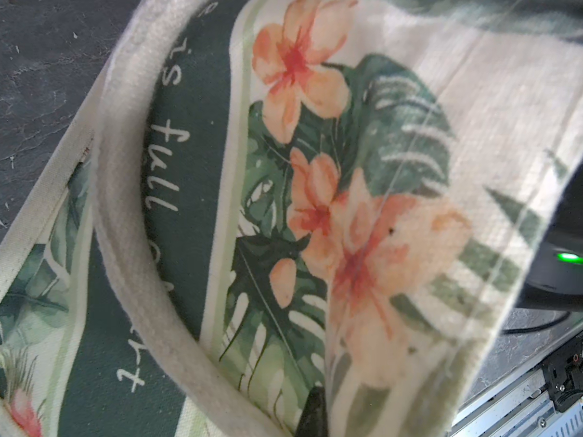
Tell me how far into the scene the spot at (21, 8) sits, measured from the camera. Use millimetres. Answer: About 286mm.
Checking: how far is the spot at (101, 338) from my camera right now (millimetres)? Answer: About 191mm.
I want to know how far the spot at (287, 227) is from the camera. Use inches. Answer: About 4.5in.
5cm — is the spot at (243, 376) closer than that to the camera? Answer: No.
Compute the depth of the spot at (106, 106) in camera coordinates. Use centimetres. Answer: About 16.1cm.
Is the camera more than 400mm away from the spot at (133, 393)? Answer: No.
